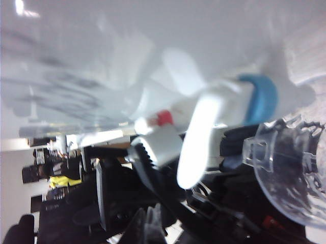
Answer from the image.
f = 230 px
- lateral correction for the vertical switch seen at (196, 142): Right
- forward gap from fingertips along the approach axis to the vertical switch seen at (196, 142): 2.7 cm
